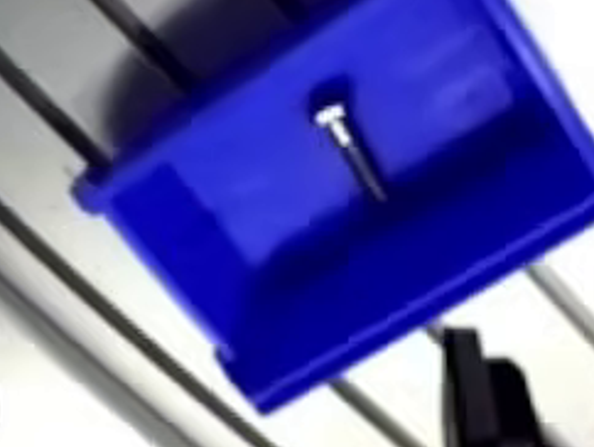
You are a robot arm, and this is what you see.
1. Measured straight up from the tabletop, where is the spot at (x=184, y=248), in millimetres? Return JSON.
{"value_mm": 19}
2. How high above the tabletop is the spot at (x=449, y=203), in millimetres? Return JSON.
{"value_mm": 18}
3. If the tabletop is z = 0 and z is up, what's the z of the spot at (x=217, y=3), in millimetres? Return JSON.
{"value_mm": 0}
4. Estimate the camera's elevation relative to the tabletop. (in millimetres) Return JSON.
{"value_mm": 352}
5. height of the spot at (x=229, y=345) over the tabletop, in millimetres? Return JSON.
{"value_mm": 31}
